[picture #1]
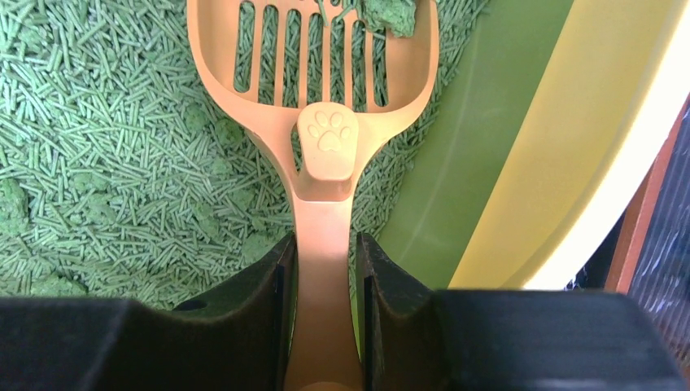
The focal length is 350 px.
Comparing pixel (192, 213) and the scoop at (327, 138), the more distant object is pixel (192, 213).
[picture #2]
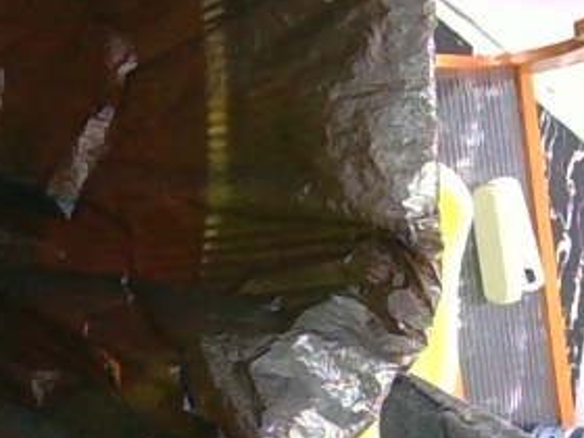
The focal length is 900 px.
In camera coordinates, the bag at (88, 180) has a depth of 39.5cm.
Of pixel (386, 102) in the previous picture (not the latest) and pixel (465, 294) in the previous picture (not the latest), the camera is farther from pixel (386, 102) in the previous picture (not the latest).
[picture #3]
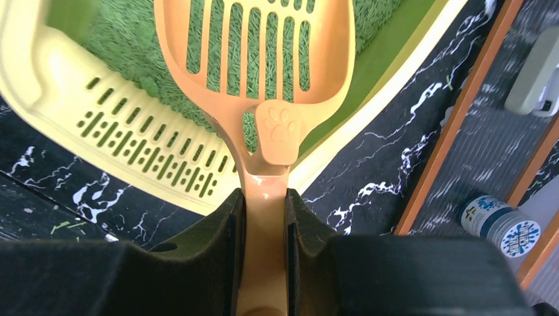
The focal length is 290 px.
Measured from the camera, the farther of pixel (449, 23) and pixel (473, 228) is pixel (473, 228).
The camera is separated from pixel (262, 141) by 11.2cm.
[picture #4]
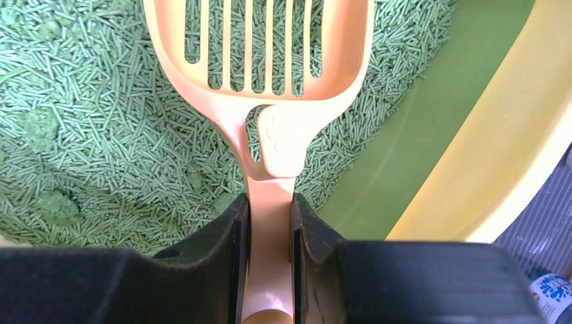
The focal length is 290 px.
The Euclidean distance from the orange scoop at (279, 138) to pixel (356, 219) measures 11.6cm.
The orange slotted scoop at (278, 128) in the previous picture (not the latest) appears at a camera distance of 11.5cm.
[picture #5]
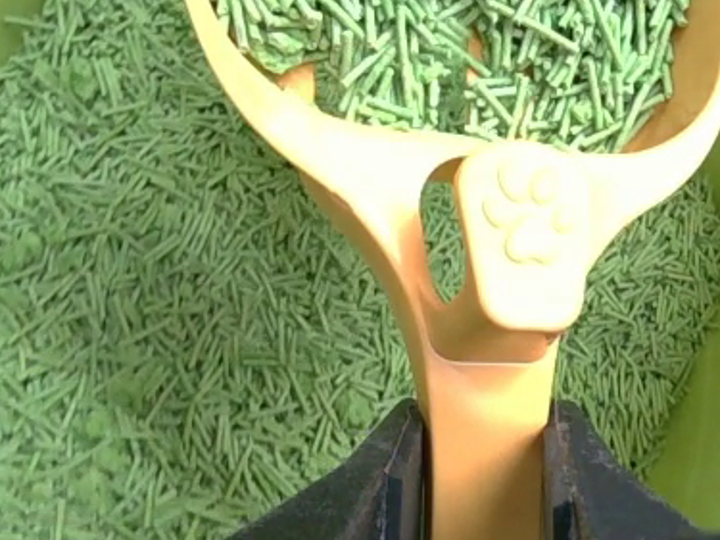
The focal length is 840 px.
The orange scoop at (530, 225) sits 11.2cm from the camera.
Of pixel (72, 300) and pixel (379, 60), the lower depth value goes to pixel (379, 60).
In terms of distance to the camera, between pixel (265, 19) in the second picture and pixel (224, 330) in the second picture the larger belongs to pixel (265, 19) in the second picture.
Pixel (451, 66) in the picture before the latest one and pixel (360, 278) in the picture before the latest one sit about 20.3cm from each other.
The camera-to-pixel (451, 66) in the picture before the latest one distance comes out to 19.2cm.
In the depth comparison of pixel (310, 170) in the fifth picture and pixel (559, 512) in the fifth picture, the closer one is pixel (559, 512) in the fifth picture.
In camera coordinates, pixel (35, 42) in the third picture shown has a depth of 20.1cm.
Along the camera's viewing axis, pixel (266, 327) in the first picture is 8.0cm out.
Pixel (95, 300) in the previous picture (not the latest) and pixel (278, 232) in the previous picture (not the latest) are 9.6cm apart.
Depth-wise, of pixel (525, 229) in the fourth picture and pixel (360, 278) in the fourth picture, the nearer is pixel (360, 278) in the fourth picture.
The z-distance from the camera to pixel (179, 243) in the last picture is 26.7cm.
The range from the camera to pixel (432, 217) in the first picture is 18.2cm.
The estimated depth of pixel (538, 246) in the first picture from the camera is 8.9cm.
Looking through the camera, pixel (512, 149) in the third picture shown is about 42.7cm away.
